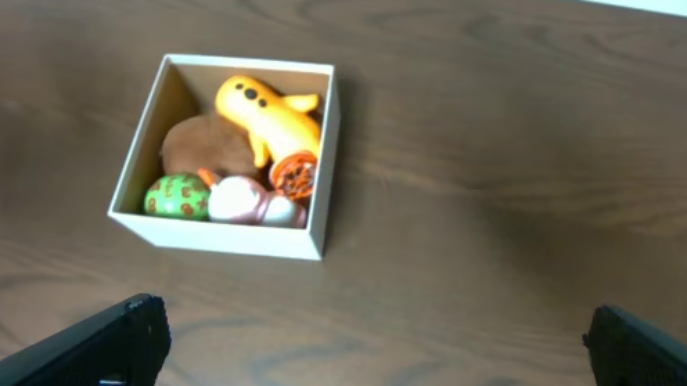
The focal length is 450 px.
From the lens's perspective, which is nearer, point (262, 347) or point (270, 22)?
point (262, 347)

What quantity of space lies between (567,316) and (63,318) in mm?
521

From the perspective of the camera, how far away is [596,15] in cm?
60.8

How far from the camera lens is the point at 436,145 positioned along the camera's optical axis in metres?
0.541

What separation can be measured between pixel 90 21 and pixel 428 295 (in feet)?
1.957

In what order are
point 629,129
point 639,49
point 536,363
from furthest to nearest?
point 639,49
point 629,129
point 536,363

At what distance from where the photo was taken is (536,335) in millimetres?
450

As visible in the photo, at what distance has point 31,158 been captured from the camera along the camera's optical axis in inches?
22.24

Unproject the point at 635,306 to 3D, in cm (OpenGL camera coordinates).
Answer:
(30.5, -11.9, -45.3)

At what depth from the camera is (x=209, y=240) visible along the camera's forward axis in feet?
1.526

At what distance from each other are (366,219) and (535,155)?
220 mm

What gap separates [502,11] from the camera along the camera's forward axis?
2.031ft

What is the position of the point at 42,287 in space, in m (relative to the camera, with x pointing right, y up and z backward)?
(-0.318, -0.099, -0.502)

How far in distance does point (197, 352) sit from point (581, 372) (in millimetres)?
381

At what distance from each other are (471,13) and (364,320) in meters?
0.448

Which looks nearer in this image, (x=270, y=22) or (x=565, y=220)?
(x=565, y=220)

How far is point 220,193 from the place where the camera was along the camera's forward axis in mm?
447

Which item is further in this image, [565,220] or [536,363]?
[565,220]

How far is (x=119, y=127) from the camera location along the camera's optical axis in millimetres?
575

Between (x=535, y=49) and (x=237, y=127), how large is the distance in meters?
0.411

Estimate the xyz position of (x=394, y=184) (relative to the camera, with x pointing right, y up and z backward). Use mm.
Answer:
(60, 10, -524)

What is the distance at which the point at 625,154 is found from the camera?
1.712 ft

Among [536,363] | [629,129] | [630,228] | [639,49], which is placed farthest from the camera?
[639,49]
